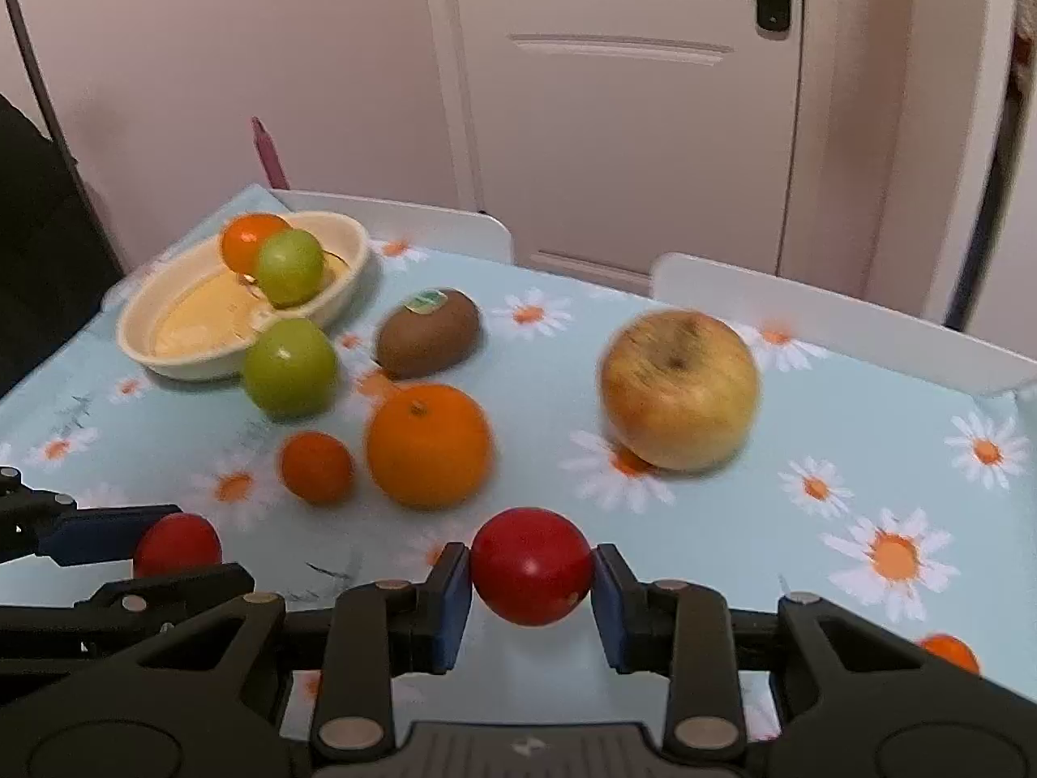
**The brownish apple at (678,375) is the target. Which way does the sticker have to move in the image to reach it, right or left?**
Right

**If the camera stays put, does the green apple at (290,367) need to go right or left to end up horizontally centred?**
Right

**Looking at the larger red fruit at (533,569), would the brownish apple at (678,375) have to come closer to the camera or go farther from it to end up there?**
Closer

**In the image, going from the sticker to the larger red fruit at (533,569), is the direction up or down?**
Down

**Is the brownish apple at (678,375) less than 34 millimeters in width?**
Nope

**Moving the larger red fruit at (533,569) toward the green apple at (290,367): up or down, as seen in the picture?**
Up

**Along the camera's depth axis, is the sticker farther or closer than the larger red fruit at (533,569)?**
Farther

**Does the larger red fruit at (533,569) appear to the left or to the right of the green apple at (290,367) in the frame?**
Right

